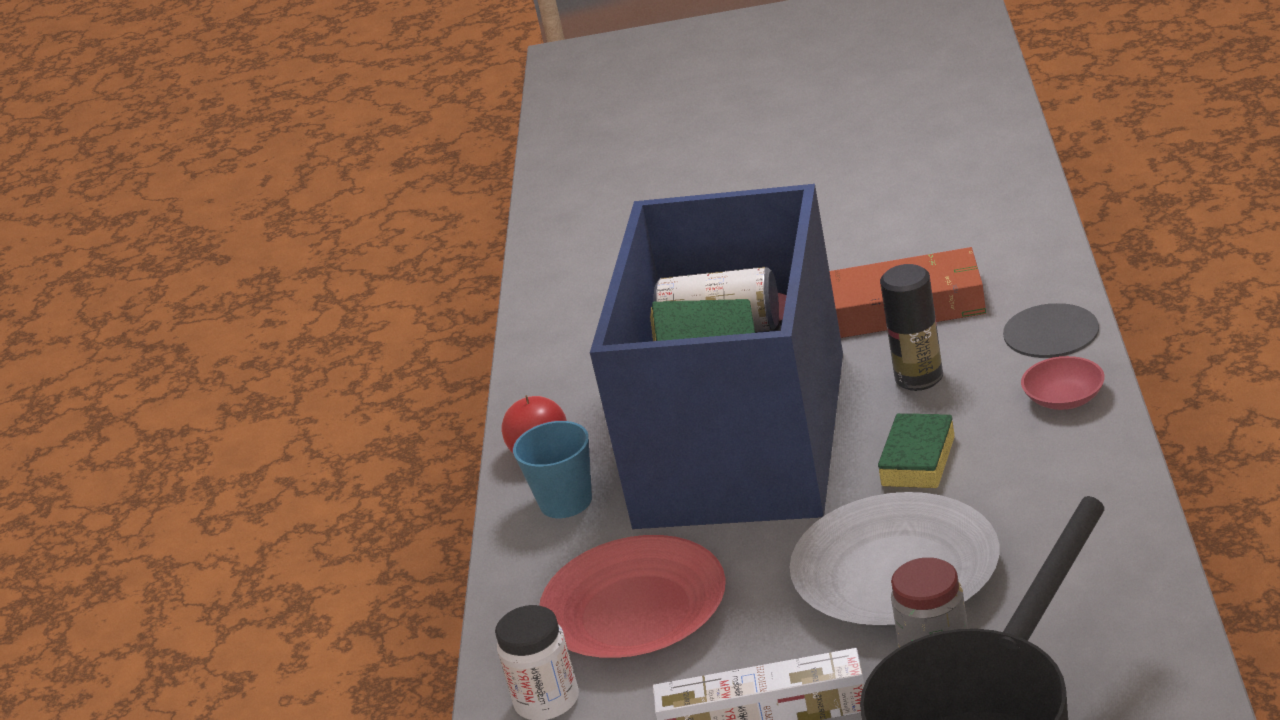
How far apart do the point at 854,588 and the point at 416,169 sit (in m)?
2.727

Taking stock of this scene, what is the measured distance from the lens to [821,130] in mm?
2890

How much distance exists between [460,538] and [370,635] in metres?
0.248

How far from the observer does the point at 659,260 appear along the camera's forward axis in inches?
93.53

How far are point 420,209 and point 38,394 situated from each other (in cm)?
86.6

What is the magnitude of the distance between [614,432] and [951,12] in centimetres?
122.6

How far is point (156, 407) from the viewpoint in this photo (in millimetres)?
3996

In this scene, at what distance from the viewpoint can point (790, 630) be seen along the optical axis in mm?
2040

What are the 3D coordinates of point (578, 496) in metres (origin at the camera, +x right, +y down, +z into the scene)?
(-0.064, 0.143, 2.249)

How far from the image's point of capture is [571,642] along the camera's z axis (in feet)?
6.752

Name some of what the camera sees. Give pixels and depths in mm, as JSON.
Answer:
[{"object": "coaster", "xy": [1051, 330], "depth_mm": 2375}, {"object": "jar", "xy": [536, 663], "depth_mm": 1955}]

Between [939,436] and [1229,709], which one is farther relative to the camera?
[939,436]

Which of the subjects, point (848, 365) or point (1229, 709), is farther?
point (848, 365)

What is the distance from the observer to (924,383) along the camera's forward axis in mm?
2323

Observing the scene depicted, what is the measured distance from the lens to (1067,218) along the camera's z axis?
8.455 ft

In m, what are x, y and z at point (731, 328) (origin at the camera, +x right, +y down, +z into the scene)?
(0.093, -0.032, 2.176)

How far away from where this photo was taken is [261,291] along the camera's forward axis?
14.105 ft

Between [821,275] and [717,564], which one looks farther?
[821,275]
